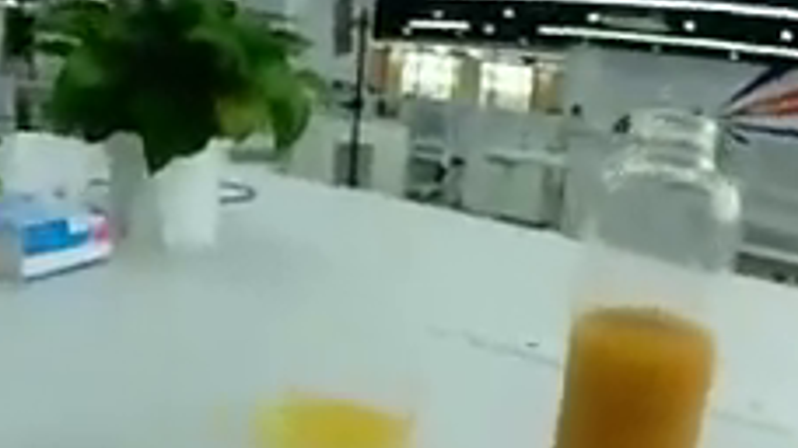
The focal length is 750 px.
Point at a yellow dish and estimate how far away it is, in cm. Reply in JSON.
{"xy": [330, 435], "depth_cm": 42.1}
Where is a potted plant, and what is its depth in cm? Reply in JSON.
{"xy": [173, 89], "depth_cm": 76.2}
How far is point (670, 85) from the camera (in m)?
4.988
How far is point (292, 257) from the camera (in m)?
0.878
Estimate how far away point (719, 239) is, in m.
0.275
